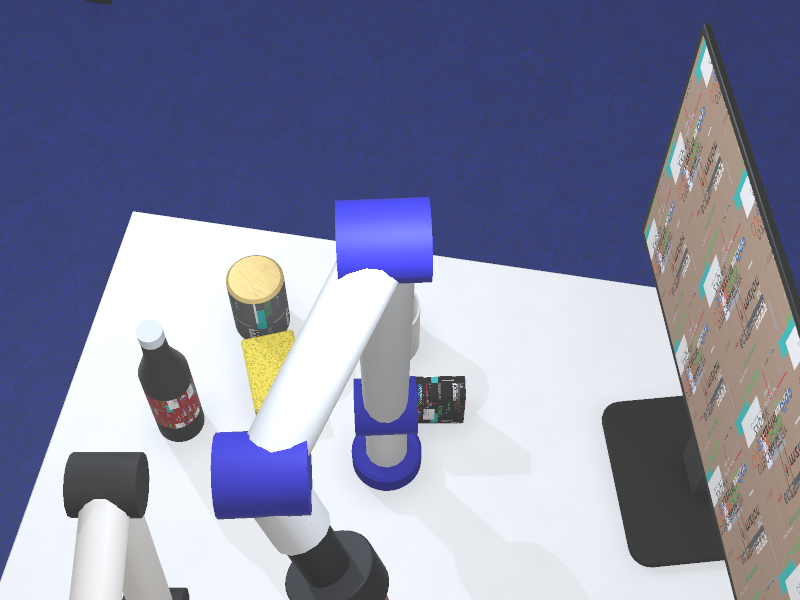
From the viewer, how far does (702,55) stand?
1.27 metres

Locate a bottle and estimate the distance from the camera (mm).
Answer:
(168, 385), 1411 mm

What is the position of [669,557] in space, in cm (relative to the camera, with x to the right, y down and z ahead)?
(32.3, 30.8, 144.2)

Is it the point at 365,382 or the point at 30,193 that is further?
the point at 30,193

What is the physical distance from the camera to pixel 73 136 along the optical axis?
2.84m

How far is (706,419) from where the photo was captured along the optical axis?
1.36 metres

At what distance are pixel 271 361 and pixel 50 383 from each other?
110.3cm

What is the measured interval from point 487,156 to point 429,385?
1.40m

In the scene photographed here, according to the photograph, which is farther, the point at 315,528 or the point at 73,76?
the point at 73,76

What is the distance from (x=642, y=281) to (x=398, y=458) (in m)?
1.29

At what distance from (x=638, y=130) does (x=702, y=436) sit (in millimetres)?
1577

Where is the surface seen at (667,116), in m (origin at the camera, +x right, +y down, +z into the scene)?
(0.637, -0.437, 2.867)

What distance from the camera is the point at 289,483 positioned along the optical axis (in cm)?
89.6

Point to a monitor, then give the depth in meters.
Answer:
(717, 360), 1.306 meters

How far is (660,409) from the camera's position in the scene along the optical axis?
1546 millimetres

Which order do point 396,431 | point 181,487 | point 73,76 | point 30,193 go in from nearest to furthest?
point 396,431, point 181,487, point 30,193, point 73,76

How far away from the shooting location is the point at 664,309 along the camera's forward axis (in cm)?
149.9

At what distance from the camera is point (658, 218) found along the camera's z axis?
1.49 metres

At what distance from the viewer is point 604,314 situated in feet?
5.35
